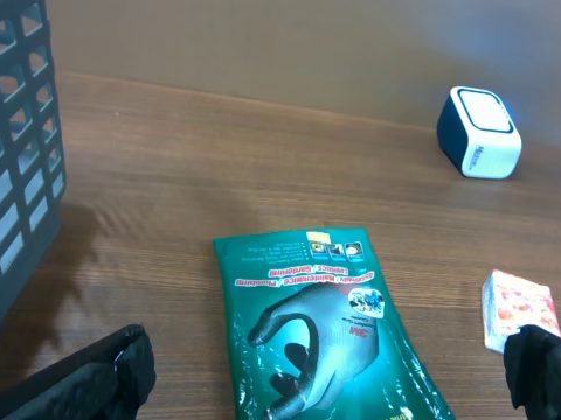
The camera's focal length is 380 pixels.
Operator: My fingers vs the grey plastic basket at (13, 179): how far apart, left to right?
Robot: left by 20 centimeters
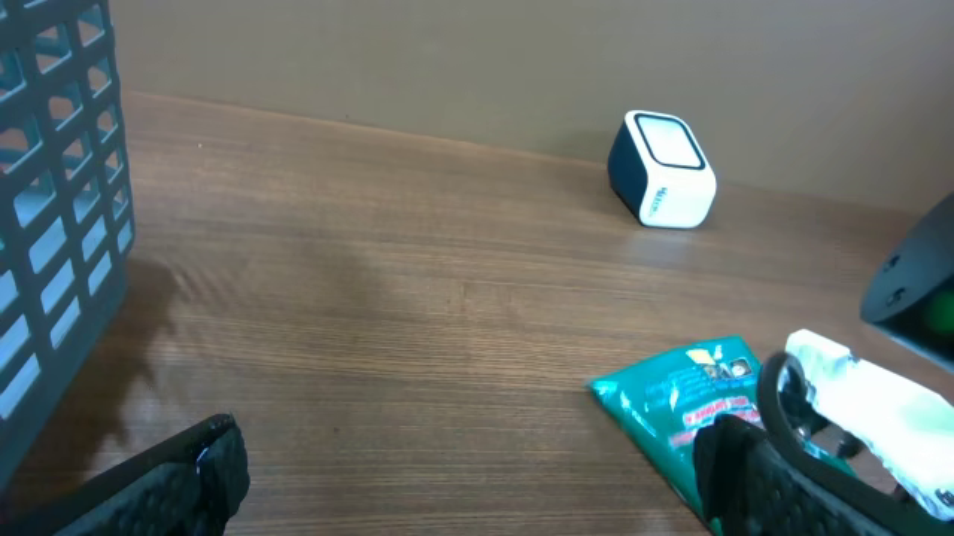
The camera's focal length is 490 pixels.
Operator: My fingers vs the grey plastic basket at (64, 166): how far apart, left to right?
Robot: left by 19 centimeters
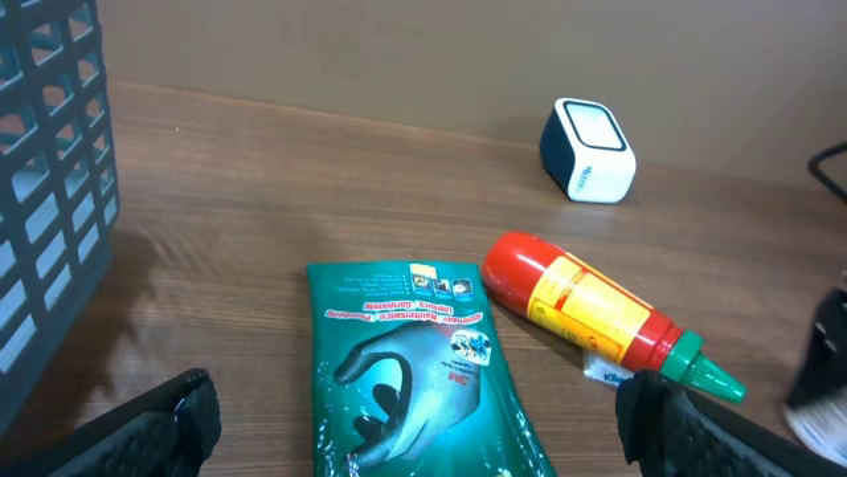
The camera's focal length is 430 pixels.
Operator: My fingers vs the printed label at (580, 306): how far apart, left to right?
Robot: right by 11 centimeters
